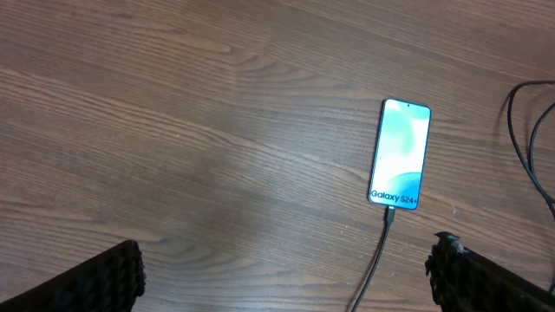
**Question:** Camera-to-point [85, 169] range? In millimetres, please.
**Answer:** 378

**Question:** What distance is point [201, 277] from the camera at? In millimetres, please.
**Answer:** 385

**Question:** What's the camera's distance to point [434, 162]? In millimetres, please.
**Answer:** 428

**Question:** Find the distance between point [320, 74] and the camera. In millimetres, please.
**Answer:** 418

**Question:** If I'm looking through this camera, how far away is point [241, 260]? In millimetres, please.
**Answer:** 392

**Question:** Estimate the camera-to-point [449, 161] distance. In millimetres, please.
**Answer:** 430

